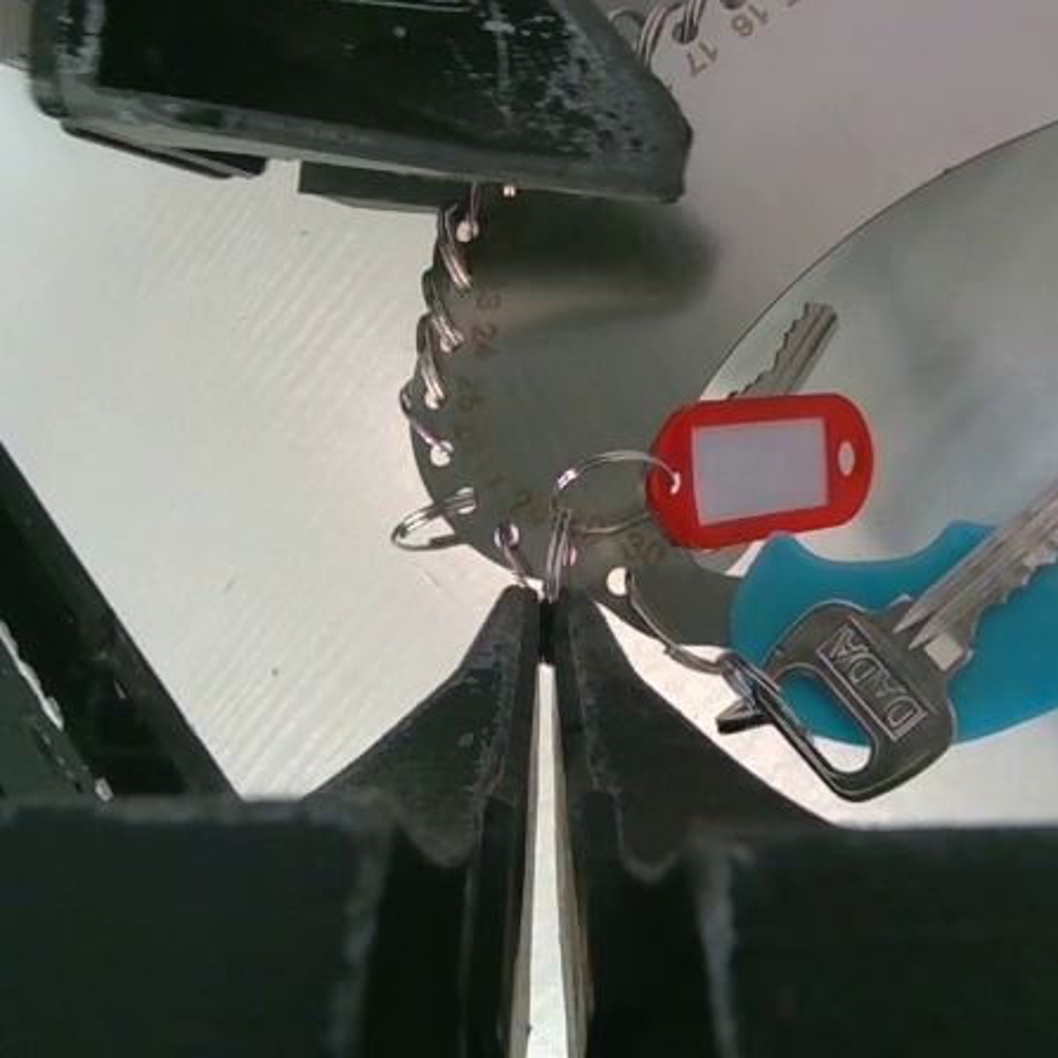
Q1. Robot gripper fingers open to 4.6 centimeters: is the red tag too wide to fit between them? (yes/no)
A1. no

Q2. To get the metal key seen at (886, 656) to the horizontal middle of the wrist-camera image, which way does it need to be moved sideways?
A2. left

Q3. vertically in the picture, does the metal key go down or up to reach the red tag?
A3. up

